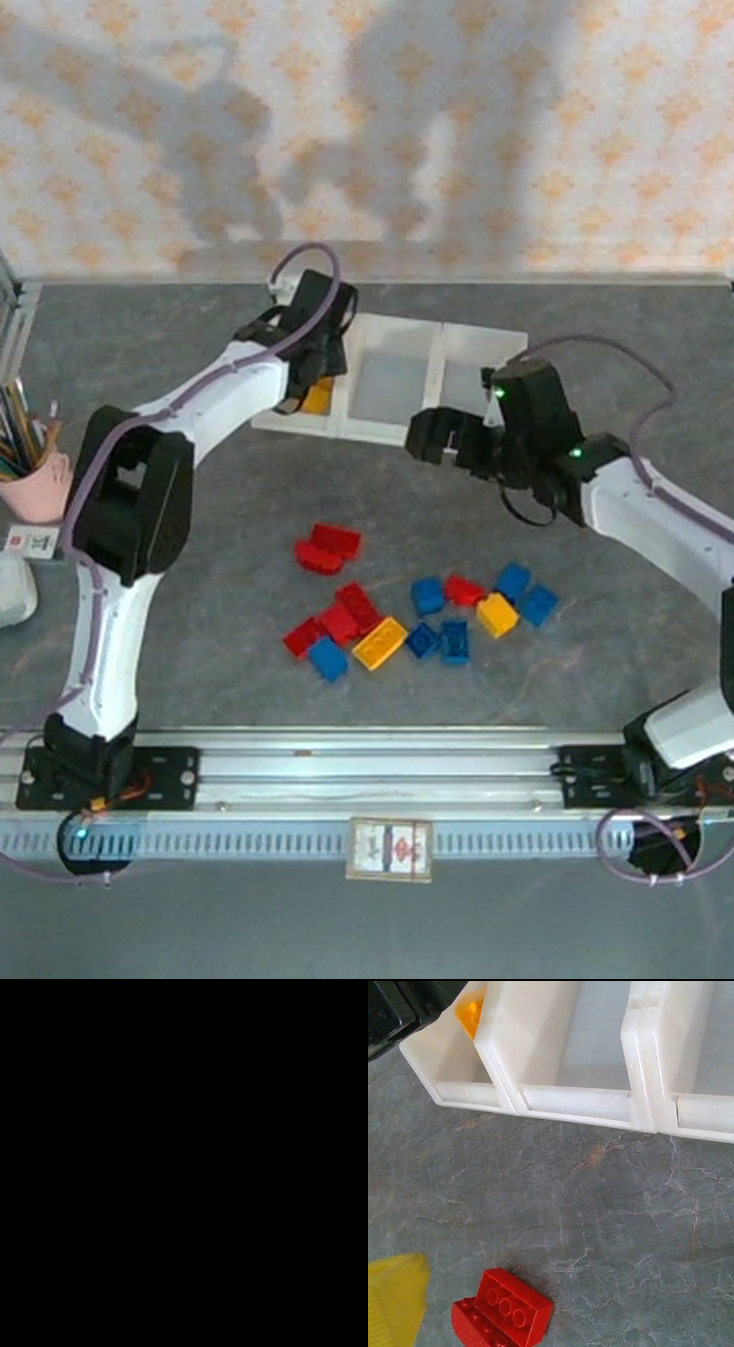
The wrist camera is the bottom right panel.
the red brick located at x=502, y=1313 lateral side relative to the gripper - Left
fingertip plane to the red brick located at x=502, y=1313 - 4 in
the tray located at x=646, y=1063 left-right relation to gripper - Right
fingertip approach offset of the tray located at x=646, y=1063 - 4 in
